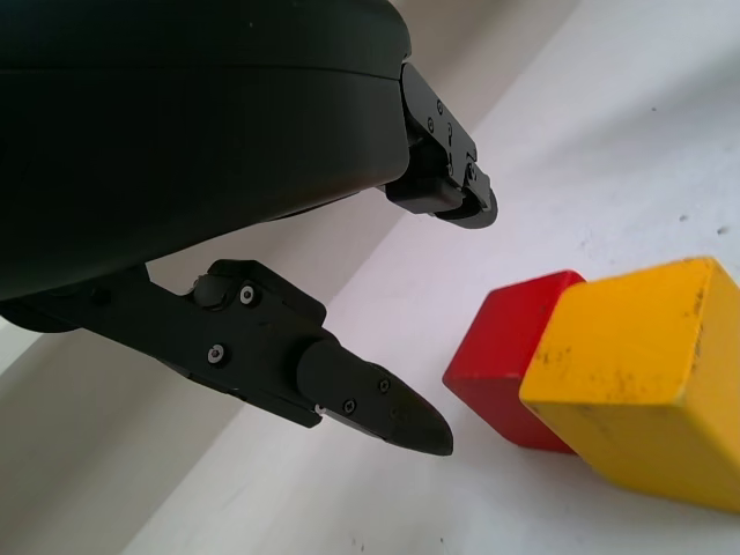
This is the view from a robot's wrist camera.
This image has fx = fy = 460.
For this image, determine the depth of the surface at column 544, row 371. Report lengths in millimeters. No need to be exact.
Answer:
128 mm
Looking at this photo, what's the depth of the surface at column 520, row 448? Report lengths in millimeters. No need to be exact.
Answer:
178 mm
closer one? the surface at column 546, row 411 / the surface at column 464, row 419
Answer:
The surface at column 546, row 411
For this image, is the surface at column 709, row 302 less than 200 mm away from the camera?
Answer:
Yes
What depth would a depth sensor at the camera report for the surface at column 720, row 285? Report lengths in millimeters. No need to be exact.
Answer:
108 mm
